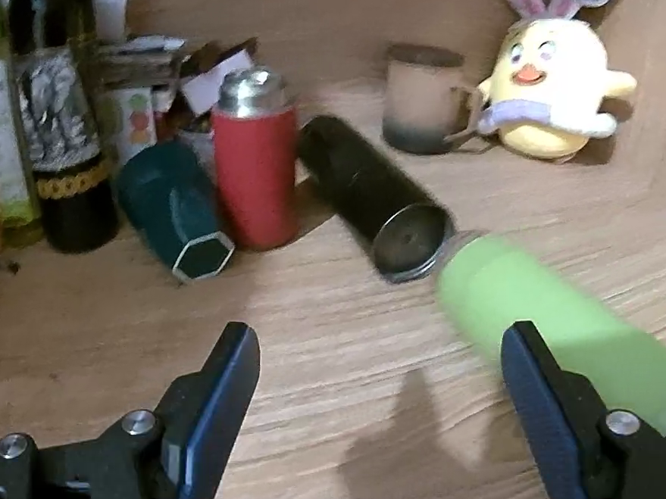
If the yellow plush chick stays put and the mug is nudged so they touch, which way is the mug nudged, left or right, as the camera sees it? right
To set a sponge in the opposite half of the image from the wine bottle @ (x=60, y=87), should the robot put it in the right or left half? right
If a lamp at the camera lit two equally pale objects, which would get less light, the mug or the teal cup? the mug
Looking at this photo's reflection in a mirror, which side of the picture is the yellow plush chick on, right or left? left
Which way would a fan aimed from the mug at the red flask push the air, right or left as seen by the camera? left
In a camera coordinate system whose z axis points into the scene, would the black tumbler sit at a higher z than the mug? no
